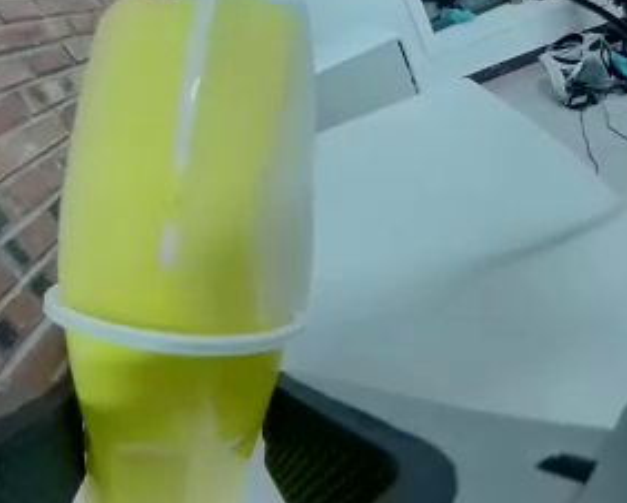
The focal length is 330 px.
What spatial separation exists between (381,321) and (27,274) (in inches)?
16.18

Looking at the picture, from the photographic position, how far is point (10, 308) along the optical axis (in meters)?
0.29

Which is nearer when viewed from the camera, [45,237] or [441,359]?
[441,359]

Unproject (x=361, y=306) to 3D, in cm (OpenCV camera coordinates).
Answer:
(4.5, 5.0, 33.1)

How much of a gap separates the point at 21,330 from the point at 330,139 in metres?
0.62

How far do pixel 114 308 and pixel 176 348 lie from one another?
1.5 cm

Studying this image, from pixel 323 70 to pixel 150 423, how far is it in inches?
49.58

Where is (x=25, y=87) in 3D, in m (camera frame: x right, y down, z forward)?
(-0.423, -0.258, 0.349)

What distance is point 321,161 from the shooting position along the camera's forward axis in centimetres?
60.2

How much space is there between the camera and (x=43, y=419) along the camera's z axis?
0.05 metres

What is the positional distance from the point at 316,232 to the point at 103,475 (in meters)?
0.39

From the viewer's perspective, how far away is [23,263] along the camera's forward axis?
1.040 feet

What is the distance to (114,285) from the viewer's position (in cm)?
5.6

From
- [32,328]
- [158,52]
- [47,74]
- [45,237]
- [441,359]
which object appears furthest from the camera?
[47,74]

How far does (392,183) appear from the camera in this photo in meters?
0.47

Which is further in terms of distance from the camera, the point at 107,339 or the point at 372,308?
the point at 372,308

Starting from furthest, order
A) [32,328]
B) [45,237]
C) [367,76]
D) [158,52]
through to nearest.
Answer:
[367,76]
[45,237]
[32,328]
[158,52]

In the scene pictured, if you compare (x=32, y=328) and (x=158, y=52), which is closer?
(x=158, y=52)

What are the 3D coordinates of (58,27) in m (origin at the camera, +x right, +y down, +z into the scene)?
(-0.454, -0.444, 0.435)

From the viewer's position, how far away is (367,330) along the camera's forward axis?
1.010ft

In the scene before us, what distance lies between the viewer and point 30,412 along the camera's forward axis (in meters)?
0.05

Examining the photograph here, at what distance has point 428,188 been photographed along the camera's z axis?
0.43m

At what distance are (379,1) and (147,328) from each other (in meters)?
2.52
